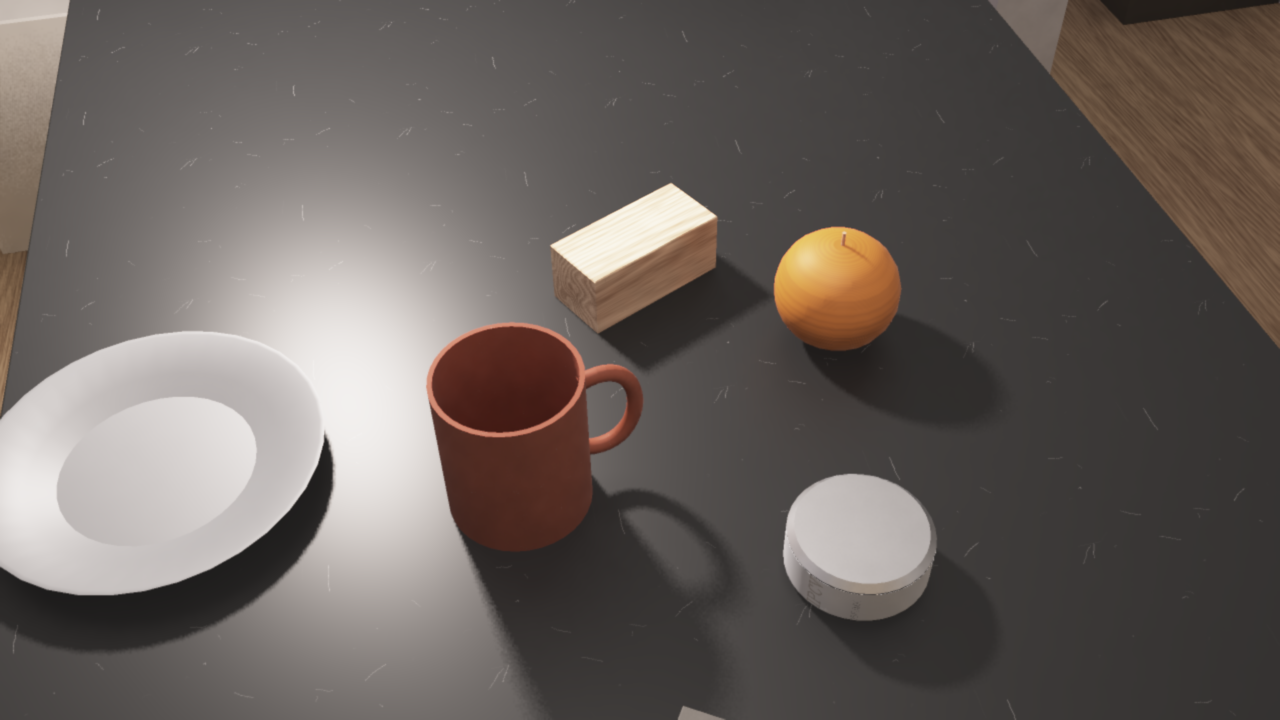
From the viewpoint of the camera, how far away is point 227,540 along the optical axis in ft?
2.455

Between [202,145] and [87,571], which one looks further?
[202,145]

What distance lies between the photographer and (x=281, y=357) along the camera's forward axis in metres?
0.848

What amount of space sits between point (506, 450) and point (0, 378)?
1.795 meters

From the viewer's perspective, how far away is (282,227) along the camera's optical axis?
0.976 m

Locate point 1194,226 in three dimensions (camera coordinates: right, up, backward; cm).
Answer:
(105.0, 25.3, -240.8)

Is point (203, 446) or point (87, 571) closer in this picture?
point (87, 571)

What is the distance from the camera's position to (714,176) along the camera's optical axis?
101.3 cm

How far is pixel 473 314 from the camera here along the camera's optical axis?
0.904 m

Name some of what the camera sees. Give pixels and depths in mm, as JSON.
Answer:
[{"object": "plate", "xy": [153, 461], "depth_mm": 806}, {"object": "mug", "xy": [527, 466], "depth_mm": 705}]

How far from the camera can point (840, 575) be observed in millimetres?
700

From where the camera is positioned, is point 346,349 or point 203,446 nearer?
point 203,446

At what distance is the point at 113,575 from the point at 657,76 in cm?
62.2

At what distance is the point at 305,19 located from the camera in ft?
3.912

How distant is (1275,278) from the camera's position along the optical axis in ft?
7.551

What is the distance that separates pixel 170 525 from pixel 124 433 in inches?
3.53

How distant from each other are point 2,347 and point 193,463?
164.7cm

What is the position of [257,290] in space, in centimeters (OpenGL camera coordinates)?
(-27.8, 5.1, -92.5)
